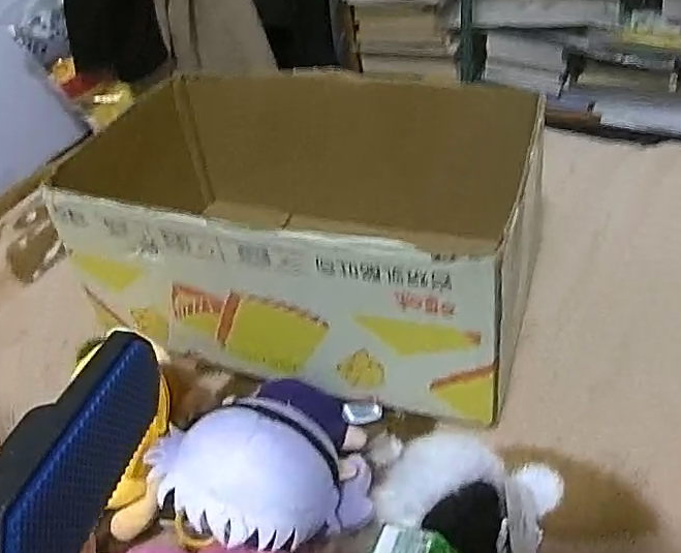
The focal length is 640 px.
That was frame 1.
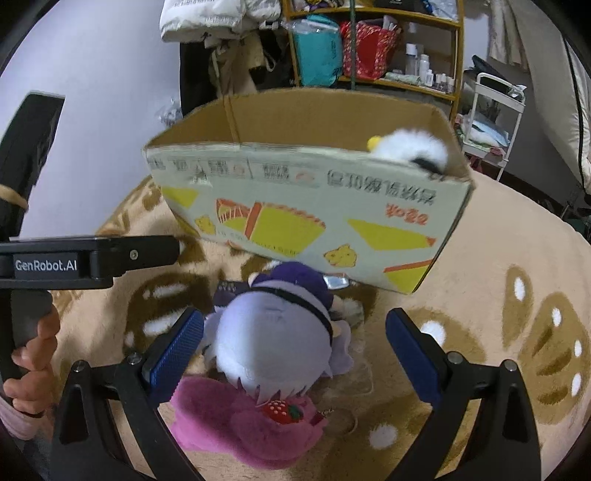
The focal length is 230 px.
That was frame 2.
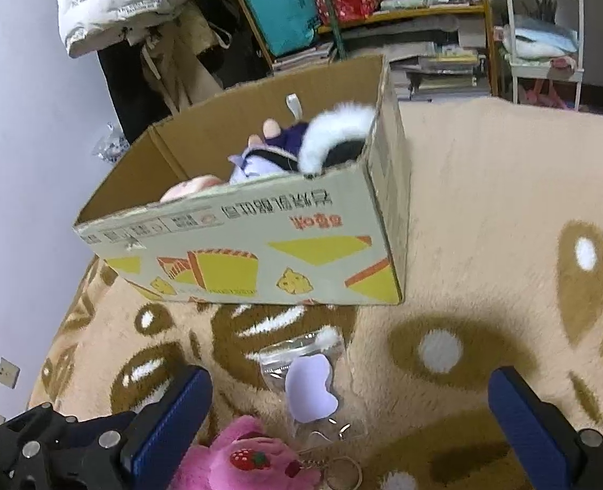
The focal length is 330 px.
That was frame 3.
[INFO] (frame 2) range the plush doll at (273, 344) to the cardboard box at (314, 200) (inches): 3.2
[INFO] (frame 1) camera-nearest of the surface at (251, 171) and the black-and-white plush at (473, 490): black-and-white plush at (473, 490)
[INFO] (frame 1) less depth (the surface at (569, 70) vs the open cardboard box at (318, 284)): open cardboard box at (318, 284)
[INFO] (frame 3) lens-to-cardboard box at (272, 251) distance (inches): 7.2
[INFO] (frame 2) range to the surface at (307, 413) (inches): 3.9
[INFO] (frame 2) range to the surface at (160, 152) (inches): 5.7
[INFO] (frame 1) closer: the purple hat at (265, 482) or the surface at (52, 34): purple hat at (265, 482)
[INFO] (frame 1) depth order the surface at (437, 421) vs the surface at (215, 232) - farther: surface at (437, 421)
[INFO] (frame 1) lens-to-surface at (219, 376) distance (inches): 14.4
